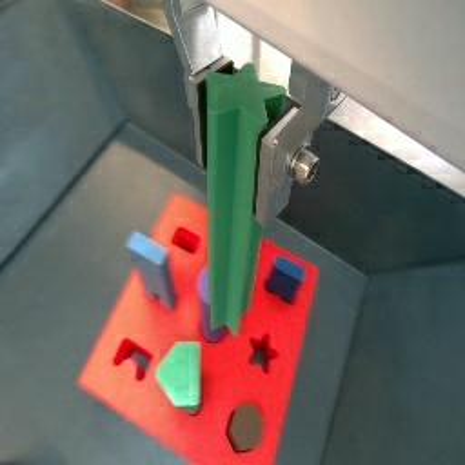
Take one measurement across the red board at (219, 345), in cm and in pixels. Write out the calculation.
Physical size ≈ 22.9 cm
Edge pixels: (120, 296), (290, 381)
Apparent size = √((290 − 120)² + (381 − 296)²) = 190 px
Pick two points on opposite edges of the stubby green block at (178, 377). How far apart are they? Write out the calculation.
Physical size ≈ 3.7 cm
Edge pixels: (157, 377), (200, 377)
Apparent size = 200 − 157 = 43 px
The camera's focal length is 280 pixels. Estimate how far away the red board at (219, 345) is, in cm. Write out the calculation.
Distance from the camera = focal length × physical size ÷ apparent size = 280 × 22.9 ÷ 190 = 33.7 cm
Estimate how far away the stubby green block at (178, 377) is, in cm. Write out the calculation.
Distance from the camera = focal length × physical size ÷ apparent size = 280 × 3.7 ÷ 43 = 24.1 cm
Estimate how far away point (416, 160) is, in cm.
55.0
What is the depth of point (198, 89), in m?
0.130
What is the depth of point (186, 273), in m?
0.385
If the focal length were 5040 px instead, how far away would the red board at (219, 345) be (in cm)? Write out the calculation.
Distance from the camera = focal length × physical size ÷ apparent size = 5040 × 22.9 ÷ 190 = 607.5 cm
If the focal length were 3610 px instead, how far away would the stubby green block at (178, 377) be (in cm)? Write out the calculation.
Distance from the camera = focal length × physical size ÷ apparent size = 3610 × 3.7 ÷ 43 = 310.6 cm
